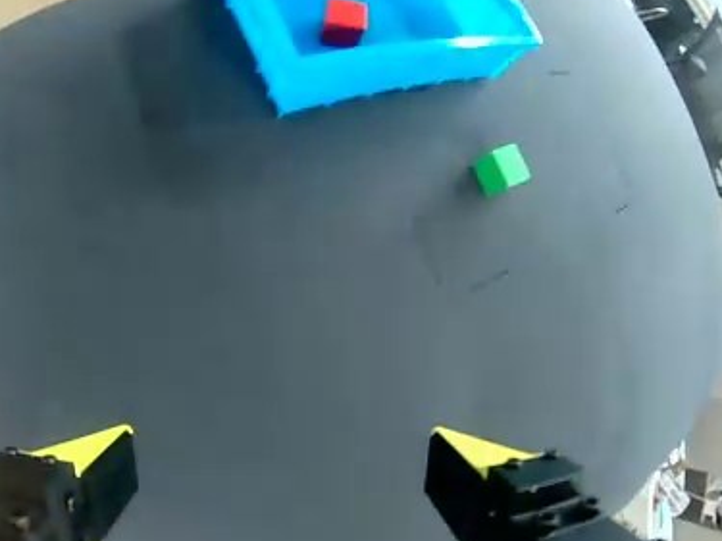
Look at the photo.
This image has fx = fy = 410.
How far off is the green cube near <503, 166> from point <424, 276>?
104 mm
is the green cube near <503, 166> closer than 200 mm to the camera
no
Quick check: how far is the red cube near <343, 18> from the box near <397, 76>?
59 mm
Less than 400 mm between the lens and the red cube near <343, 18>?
yes
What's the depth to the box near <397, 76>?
271 mm
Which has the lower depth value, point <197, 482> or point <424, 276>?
point <197, 482>
